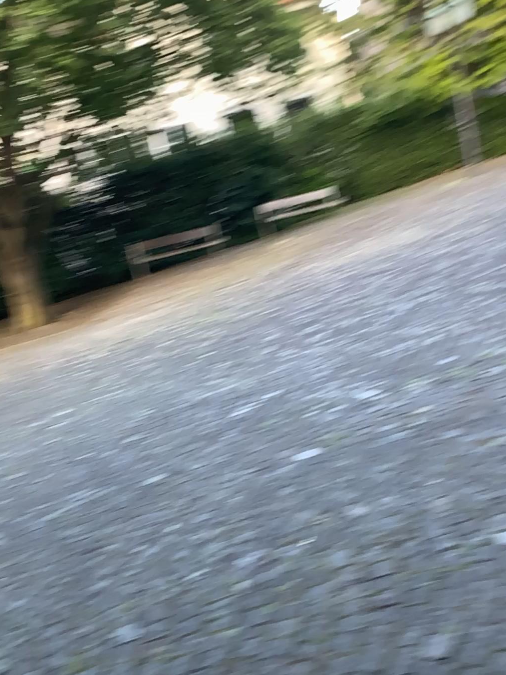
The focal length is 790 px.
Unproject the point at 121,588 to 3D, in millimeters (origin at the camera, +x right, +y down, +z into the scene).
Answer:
(-500, 956, 3100)

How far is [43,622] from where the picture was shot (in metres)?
3.05

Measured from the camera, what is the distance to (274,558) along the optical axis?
9.70ft

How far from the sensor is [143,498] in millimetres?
3997

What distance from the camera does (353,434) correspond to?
12.9ft

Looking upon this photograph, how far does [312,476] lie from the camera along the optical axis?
3600 mm

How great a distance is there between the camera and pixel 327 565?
278 centimetres

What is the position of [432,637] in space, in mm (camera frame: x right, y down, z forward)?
(493, 823, 2194)

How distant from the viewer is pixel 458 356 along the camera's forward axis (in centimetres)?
458

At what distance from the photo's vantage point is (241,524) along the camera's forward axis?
3.33 metres

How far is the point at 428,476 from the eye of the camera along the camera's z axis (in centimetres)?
320

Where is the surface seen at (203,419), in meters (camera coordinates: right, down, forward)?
(-0.31, 0.51, 5.02)

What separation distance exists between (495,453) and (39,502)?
8.31 feet

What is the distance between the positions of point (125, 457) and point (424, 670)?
116 inches
